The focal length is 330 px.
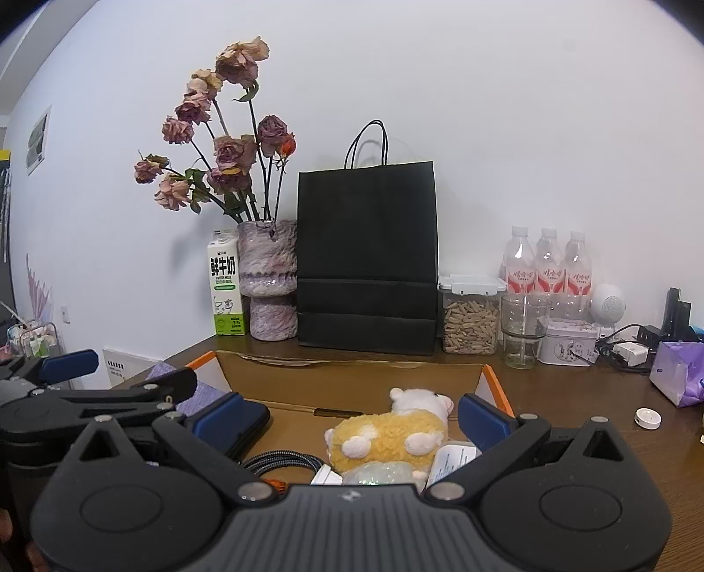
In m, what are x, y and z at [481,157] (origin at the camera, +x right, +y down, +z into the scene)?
(0.252, -0.313, 0.551)

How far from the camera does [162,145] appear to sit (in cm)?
75.1

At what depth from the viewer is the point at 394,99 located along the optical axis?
0.564 m

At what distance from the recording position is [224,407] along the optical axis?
0.362 ft

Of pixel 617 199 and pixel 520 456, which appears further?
pixel 617 199

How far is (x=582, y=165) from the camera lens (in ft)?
1.596

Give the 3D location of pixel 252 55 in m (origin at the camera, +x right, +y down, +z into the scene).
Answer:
(-0.148, -0.388, 0.351)

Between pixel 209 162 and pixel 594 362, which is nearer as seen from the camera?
pixel 594 362

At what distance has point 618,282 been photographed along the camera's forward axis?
20.43 inches

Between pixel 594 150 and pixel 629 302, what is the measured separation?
1.088 ft

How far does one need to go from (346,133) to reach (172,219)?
1.789ft

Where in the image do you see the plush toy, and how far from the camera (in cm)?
(390,434), 25.3 cm

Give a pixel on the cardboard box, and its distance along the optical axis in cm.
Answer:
(352,374), 36.3 cm

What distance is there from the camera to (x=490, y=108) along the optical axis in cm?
51.4

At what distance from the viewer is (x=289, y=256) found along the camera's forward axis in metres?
0.621

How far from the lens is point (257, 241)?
0.596m

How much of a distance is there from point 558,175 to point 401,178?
33.1 centimetres

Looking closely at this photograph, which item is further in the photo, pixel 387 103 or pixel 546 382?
pixel 387 103

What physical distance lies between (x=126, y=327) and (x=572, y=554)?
1.272 meters
